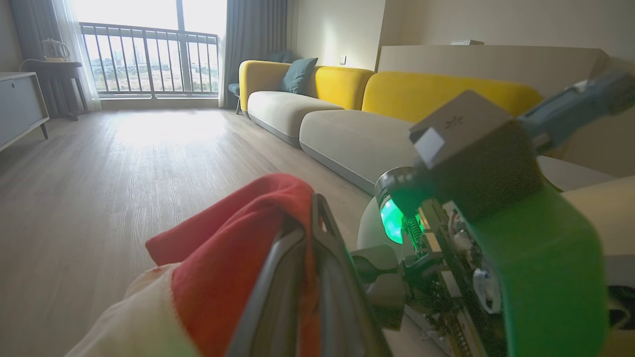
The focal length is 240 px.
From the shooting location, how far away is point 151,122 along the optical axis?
2.494 metres

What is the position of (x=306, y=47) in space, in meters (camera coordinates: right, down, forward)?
(-0.122, -1.737, 3.375)

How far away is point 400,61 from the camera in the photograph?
2.136 meters

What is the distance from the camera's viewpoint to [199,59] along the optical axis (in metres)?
3.472

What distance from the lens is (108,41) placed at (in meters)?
2.798

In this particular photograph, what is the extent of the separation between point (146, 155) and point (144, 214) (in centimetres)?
81.5

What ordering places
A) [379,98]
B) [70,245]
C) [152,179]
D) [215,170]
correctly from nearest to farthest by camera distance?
[70,245]
[152,179]
[215,170]
[379,98]

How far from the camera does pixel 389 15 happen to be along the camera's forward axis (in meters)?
2.275

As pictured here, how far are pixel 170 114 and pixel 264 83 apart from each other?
117.3cm

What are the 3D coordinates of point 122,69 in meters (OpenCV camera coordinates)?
(-2.424, -1.292, 2.974)

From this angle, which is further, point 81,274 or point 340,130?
point 340,130

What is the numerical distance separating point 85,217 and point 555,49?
239.0 cm

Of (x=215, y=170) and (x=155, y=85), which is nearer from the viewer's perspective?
(x=215, y=170)

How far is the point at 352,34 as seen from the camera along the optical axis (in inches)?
102.56

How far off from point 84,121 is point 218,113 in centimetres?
133.7

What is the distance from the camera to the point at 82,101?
251.1cm

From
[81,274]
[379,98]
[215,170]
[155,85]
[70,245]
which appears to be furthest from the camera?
[155,85]

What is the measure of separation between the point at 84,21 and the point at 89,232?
310.9 centimetres

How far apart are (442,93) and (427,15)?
120.3 centimetres

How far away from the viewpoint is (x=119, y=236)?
922 millimetres

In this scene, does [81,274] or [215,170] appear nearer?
[81,274]

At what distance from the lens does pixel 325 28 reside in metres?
2.978

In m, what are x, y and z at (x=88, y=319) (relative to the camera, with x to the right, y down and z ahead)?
(-0.610, 0.396, 0.619)
